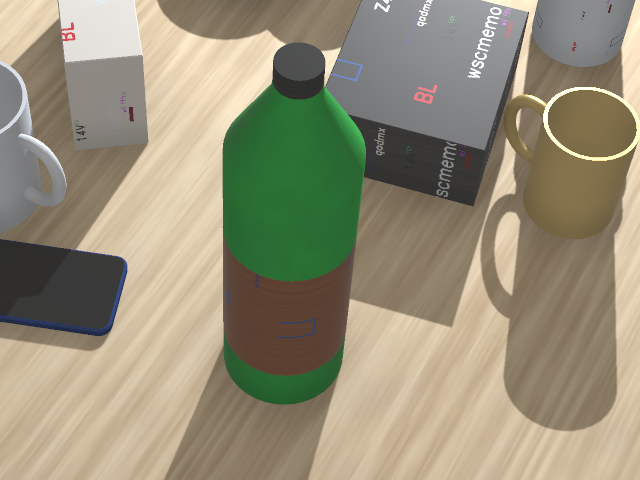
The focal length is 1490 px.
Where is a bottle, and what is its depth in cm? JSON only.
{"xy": [289, 232], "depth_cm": 90.6}
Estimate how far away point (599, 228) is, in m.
1.174
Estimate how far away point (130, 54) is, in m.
1.129
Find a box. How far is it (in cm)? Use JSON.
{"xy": [103, 72], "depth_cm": 113.6}
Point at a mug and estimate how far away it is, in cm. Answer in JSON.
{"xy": [570, 178], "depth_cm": 111.9}
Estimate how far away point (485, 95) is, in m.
1.167
